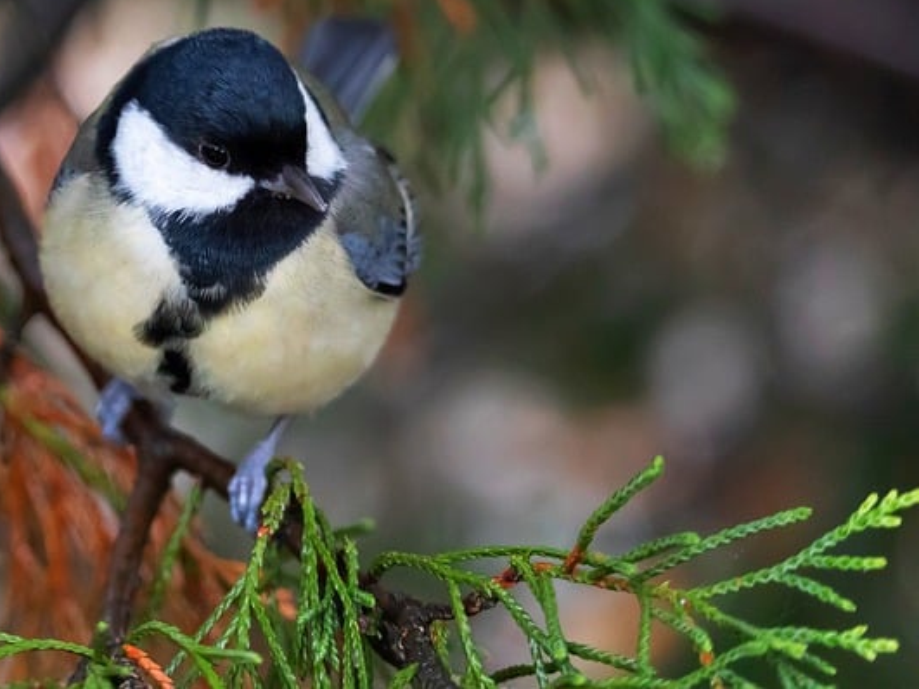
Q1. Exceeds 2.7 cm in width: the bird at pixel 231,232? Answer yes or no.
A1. Yes.

